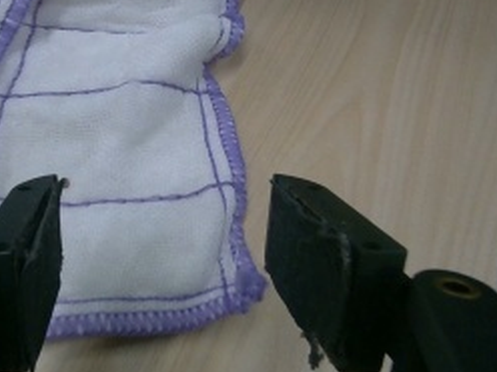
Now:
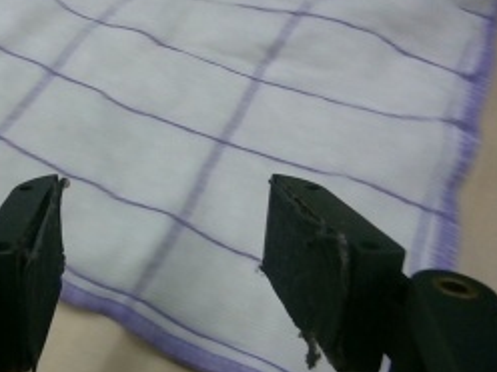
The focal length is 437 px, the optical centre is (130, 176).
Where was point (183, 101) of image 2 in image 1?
[105, 137]
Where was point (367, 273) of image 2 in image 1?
on the gripper
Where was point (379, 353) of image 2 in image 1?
on the gripper
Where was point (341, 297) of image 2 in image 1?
on the gripper
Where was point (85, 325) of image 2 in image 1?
out of view
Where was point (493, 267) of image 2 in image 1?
hidden
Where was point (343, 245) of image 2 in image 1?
on the gripper
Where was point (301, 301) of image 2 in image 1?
on the gripper
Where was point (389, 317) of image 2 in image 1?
on the gripper
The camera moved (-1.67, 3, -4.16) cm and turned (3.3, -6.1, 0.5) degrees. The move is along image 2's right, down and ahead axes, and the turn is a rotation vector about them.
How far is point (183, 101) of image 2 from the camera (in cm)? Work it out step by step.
In image 1: (105, 137)
Lens distortion: small
With the camera's turn undone = (105, 137) rotated by (-3.3, 6.1, -0.5) degrees = (151, 162)
Parallax in y = 162 − 101 = 61 px
Pixels from centre = 162 − 176 = -14 px
Depth = (focal length × move down − pixels from centre × move ahead) / parallax = (437 × 3 − (-14) × (-4.16)) / 61 = (1311 − 58.24) / 61 = 1252.76 / 61 = 20.5 cm
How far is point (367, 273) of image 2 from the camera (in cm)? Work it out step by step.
In image 1: it moves with the camera, so can't triangulate
Estimated depth ≈ 6.9 cm
